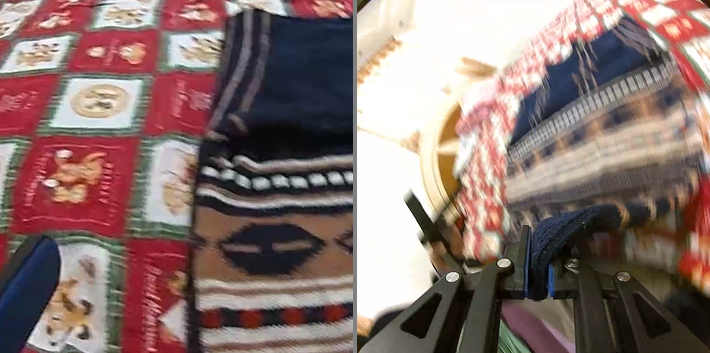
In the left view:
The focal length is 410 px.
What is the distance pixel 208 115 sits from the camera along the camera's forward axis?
30.8cm

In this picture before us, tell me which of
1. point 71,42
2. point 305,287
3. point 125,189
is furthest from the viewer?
point 71,42

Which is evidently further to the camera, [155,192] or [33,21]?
[33,21]

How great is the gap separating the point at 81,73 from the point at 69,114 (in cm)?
5.9

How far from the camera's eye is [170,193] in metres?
0.258

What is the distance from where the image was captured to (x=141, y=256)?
0.234m

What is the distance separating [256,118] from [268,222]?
69 mm

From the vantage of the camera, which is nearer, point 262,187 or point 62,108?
point 262,187

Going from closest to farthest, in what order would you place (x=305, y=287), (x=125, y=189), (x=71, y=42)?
(x=305, y=287)
(x=125, y=189)
(x=71, y=42)

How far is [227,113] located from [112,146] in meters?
0.085

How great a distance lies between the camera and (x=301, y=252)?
215 millimetres

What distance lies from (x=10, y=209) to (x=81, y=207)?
0.053 metres

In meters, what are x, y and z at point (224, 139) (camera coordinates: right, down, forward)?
(0.030, -0.023, 0.259)

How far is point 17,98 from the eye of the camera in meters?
0.340

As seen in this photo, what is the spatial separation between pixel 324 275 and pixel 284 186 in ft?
0.203

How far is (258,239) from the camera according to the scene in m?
0.224

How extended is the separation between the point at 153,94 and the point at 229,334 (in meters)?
0.205

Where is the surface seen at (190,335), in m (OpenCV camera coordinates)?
(0.006, 0.083, 0.202)

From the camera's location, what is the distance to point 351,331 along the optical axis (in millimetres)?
188

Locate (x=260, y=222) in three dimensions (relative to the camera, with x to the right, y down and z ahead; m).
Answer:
(0.048, 0.027, 0.231)

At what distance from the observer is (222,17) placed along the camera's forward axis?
42.7 centimetres

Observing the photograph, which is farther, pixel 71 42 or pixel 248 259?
pixel 71 42

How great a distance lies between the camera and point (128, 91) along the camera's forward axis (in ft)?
1.108
